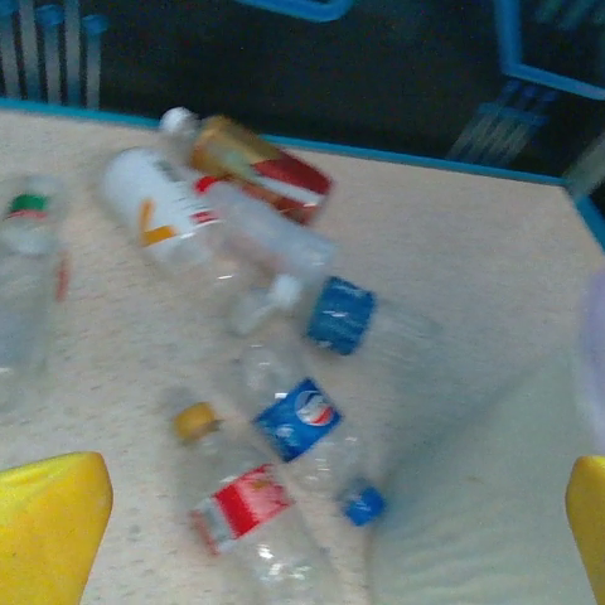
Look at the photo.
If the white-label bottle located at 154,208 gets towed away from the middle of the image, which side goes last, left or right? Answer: right
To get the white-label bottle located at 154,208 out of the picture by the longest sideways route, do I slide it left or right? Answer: right
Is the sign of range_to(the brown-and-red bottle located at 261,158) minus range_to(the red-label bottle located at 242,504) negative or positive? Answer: positive
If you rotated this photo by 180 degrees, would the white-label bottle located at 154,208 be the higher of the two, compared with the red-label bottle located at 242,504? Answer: no
